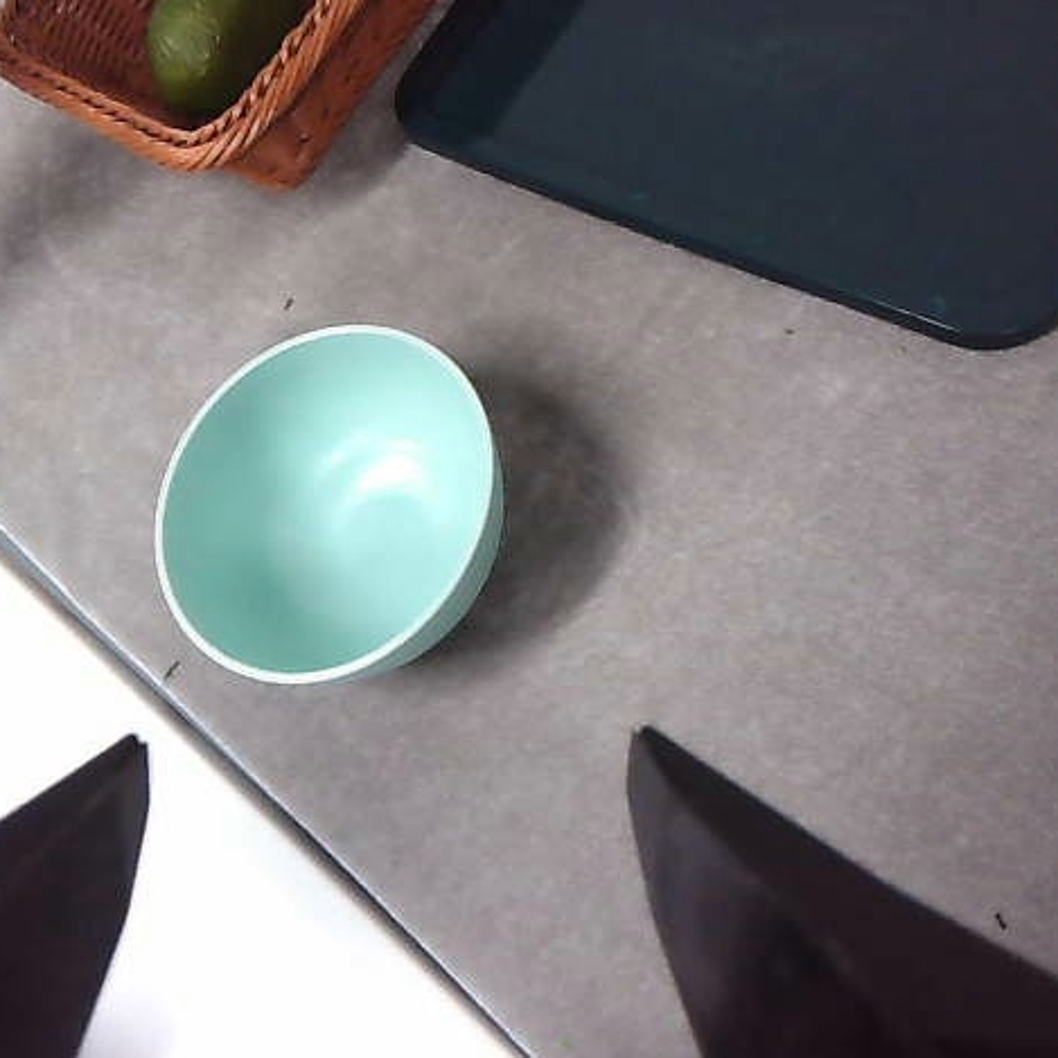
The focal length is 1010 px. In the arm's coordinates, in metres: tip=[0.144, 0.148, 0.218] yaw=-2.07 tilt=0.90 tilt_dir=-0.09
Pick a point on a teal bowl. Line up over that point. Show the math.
Teal bowl: at (325, 501)
Going straight down, the gripper lands at: (704, 900)
Gap right in the image ≈ -0.116 m
Gap up in the image ≈ 0.140 m
Image right, in the arm's axes = (cos(yaw), sin(yaw)) = (cos(-2.07), sin(-2.07)) = (-0.479, -0.878)
Image up, in the arm's axes = (-sin(yaw), cos(yaw)) = (0.878, -0.479)
Move = gap right × image right + gap up × image up = -0.116 × (-0.479, -0.878) + 0.140 × (0.878, -0.479) = (0.178, 0.035) m
Target = tip + move = (0.144, 0.148) + (0.178, 0.035) = (0.322, 0.183) m
Length of the move = √(0.178² + 0.035²) = 0.181 m
Already lined up (within 0.02 m)? 0.181 ≥ 0.02, so no
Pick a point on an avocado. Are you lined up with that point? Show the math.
Avocado: at (213, 32)
Going straight down, the gripper lands at: (704, 900)
Gap right in the image ≈ -0.147 m
Gap up in the image ≈ 0.342 m
Image right, in the arm's axes = (cos(yaw), sin(yaw)) = (cos(-2.07), sin(-2.07)) = (-0.479, -0.878)
Image up, in the arm's axes = (-sin(yaw), cos(yaw)) = (0.878, -0.479)
Move = gap right × image right + gap up × image up = -0.147 × (-0.479, -0.878) + 0.342 × (0.878, -0.479) = (0.371, -0.035) m
Target = tip + move = (0.144, 0.148) + (0.371, -0.035) = (0.515, 0.113) m
Length of the move = √(0.371² + (-0.035)²) = 0.373 m
Lined up (within 0.02 m)? 0.373 ≥ 0.02, so no
